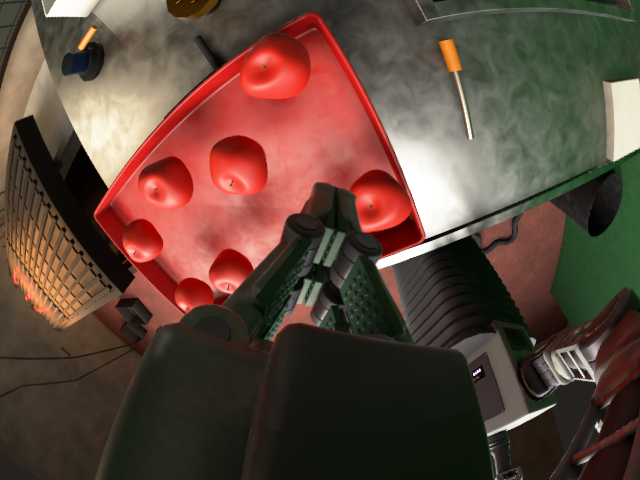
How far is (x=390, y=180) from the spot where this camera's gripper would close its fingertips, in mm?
235

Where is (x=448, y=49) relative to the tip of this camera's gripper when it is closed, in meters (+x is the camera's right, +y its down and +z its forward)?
(0.223, -0.330, 0.157)

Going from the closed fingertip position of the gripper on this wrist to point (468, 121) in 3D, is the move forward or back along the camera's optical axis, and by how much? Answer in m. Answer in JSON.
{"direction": "forward", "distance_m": 0.236}

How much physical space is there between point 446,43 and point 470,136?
18.8cm

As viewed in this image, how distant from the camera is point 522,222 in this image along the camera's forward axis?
1448 mm

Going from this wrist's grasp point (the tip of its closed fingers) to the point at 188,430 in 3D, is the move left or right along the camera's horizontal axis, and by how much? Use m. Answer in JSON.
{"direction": "left", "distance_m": 0.022}

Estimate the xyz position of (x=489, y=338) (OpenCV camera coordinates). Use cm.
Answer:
(46.7, 27.1, 52.3)

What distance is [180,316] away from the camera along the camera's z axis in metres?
2.35

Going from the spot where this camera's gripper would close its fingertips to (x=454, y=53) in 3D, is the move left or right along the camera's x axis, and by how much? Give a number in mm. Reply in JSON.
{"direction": "right", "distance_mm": 235}

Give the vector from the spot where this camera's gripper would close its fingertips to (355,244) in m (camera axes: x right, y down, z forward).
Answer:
(0.013, 0.004, -0.045)

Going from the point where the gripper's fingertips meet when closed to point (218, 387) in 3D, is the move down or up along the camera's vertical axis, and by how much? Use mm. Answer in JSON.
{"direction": "down", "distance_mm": 28}

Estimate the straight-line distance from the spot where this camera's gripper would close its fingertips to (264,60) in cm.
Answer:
25.3

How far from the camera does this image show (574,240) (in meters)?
1.30

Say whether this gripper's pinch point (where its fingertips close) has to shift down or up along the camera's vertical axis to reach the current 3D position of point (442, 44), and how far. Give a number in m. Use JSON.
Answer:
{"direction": "up", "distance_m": 0.341}

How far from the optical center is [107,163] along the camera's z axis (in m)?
0.47

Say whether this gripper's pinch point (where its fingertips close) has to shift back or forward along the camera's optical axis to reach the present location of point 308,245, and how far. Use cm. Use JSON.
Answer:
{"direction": "back", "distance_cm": 5.3}

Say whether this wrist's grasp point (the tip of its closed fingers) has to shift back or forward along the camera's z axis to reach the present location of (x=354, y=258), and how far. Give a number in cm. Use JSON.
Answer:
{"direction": "back", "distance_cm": 4.4}

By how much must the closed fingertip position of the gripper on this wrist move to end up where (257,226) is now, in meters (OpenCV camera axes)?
(-0.144, -0.029, 0.412)
